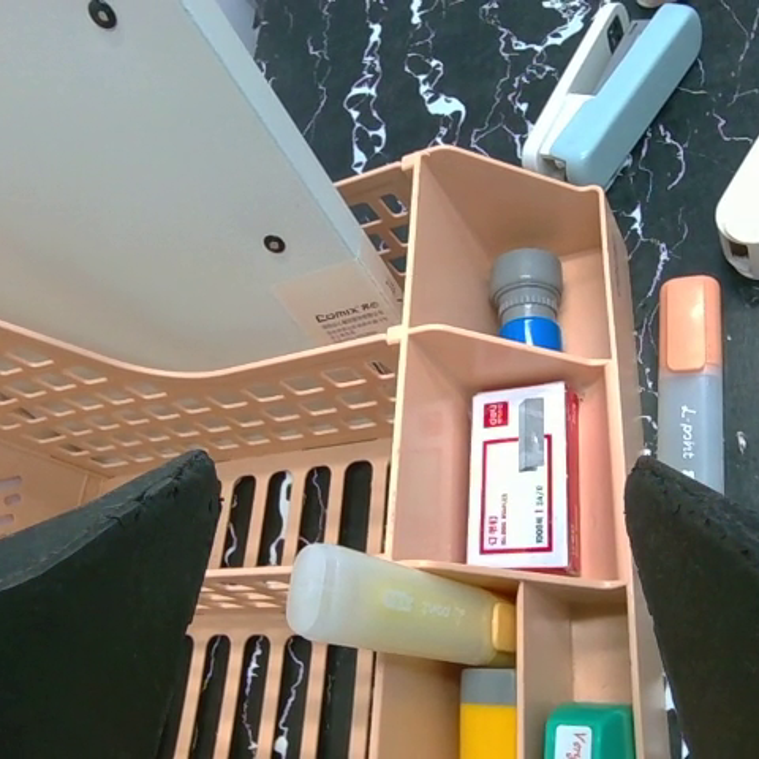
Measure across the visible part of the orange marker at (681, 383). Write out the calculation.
Actual size ≈ 2.3 cm
Edges: (658, 383), (721, 383)
Size in pixels = 721 - 658 = 63 px
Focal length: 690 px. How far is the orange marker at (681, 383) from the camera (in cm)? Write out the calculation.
Distance from the camera = focal length × actual size / size in pixels = 690 × 2.3 / 63 = 25.2 cm
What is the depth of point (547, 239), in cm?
30.9
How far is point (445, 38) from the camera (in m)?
0.441
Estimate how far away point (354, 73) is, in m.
0.472
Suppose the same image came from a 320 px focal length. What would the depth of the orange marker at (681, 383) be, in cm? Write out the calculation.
Distance from the camera = focal length × actual size / size in pixels = 320 × 2.3 / 63 = 11.7 cm
